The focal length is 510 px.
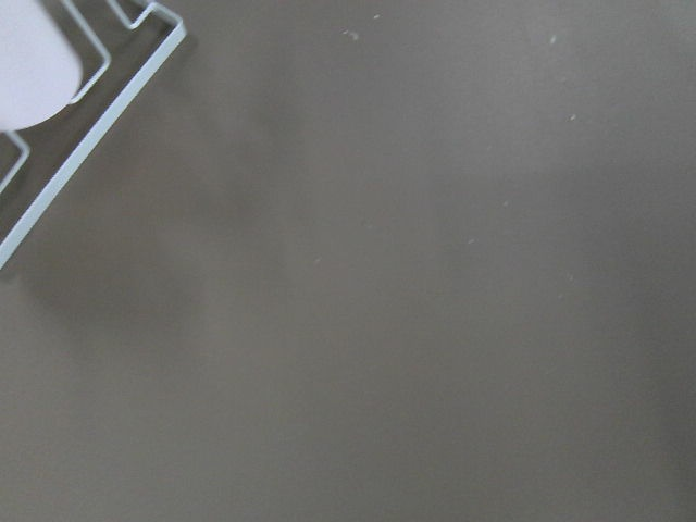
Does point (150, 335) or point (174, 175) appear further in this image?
point (174, 175)

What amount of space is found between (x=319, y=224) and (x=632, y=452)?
27.1 cm

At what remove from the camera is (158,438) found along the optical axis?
1.055ft

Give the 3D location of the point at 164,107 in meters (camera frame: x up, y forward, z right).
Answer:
(0.114, 0.368, -0.134)

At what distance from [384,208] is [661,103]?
251 mm

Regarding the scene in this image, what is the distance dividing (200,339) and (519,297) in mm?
225

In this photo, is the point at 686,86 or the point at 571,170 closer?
the point at 571,170

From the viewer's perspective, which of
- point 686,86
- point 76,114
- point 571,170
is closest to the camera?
point 76,114

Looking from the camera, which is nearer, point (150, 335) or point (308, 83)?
point (150, 335)

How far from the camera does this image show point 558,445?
34.7 cm

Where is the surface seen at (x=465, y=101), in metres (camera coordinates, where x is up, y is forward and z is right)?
(0.127, 0.395, 0.092)

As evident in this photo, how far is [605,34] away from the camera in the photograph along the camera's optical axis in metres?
0.421

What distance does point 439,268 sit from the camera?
14.35 inches

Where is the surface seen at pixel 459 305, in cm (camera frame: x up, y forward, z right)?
(-2.9, 36.0, 7.9)

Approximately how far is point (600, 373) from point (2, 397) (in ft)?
1.314

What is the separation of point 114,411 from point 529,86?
0.385 metres

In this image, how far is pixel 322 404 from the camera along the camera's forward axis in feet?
1.104

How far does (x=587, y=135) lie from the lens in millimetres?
399

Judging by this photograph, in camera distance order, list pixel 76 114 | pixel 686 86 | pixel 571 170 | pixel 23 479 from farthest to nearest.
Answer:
pixel 686 86, pixel 571 170, pixel 76 114, pixel 23 479

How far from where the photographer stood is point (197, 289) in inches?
13.52

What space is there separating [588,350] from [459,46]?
0.254m

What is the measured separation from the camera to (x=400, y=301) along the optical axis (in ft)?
1.169

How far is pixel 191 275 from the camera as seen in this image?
0.345 m
